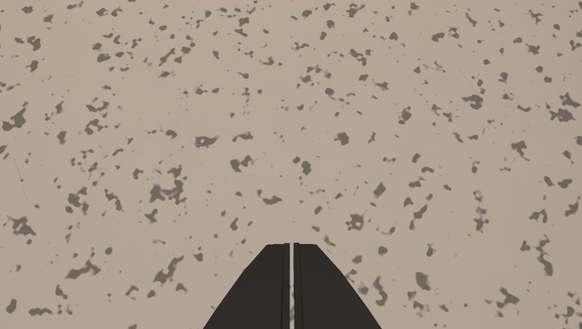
### how far away is the surface at 422,169 from the camera in this shot
No need to be exact. Tell me briefly.
Estimated at 0.29m.

### Tell me the distance between the camera and the surface at 408,238. No need to be exact. Tell me briefly.
About 0.28m.

### How distant is the surface at 422,169 from the surface at 176,205? No need to be exact. Tell me briefly.
Straight line: 0.14m.

### I need the actual distance from the surface at 152,151 to the surface at 235,141, not the on-screen one. No need to be exact. Tell me briefly.
About 0.05m, straight-line.

### depth of the surface at 557,227
No need to be exact. Tell me briefly.
0.28m from the camera.

### How far does the camera sit from the surface at 176,205? No need to be exact. Tell me briefly.
Somewhere near 0.28m.

### The surface at 557,227 from the surface at 408,238, distance? No need to be exact. Tell me briefly.
0.09m or so.

